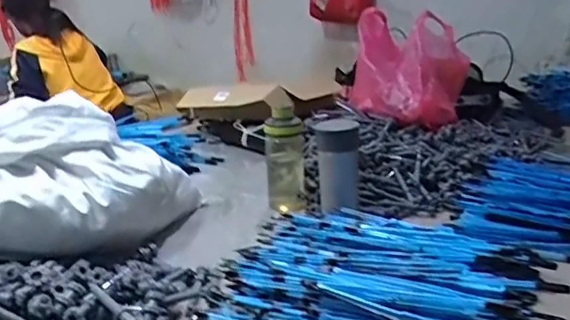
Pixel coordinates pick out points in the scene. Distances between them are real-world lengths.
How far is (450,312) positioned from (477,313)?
2.9 centimetres

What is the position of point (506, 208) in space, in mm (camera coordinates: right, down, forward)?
(327, 72, 747)

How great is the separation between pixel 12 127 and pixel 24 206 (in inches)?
5.57

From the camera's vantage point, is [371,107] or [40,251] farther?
[371,107]

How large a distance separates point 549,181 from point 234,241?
0.47m

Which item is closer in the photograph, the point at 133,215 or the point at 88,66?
the point at 133,215

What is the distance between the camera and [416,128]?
3.328 ft

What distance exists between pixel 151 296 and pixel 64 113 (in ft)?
1.05

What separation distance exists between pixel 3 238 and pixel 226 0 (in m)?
1.62

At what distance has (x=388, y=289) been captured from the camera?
0.56m

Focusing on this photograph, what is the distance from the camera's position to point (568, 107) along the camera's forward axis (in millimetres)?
1235

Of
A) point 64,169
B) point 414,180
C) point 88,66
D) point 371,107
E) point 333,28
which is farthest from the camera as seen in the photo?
point 88,66

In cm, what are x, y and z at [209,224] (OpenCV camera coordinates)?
(-13.0, 11.0, 87.0)

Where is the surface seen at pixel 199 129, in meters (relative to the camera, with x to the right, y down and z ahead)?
(-0.234, -0.083, 1.386)

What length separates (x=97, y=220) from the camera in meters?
0.68

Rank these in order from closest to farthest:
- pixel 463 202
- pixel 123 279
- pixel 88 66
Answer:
pixel 123 279, pixel 463 202, pixel 88 66

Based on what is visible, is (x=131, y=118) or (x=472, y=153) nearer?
(x=472, y=153)

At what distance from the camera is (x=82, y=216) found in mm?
669

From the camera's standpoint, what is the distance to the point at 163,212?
2.665 feet

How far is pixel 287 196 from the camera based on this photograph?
0.90 meters

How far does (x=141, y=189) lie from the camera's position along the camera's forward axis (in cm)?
73.4

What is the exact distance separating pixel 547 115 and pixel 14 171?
3.771 ft

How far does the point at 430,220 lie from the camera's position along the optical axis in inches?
32.90
